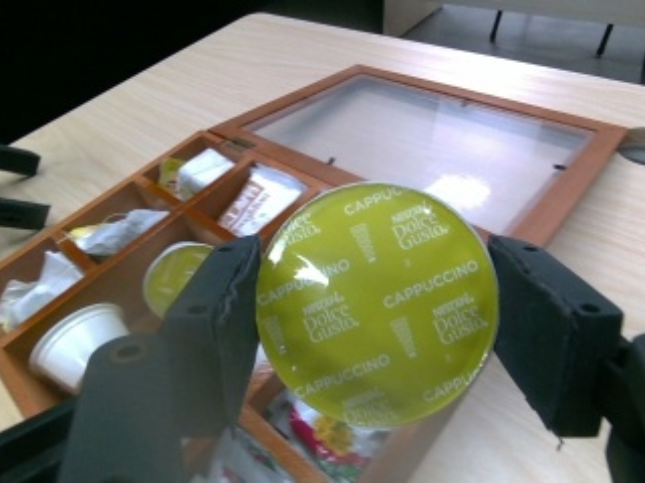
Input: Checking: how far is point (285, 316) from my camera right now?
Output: 8.8 cm
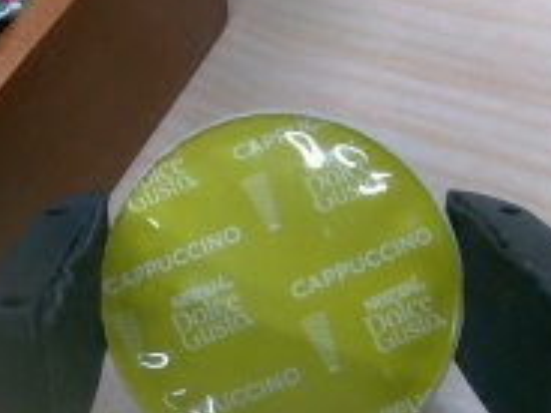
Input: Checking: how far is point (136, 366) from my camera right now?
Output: 8.6 cm
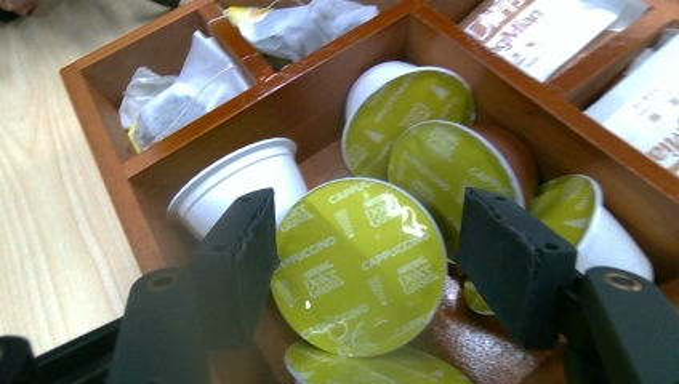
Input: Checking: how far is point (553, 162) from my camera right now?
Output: 11.5 cm
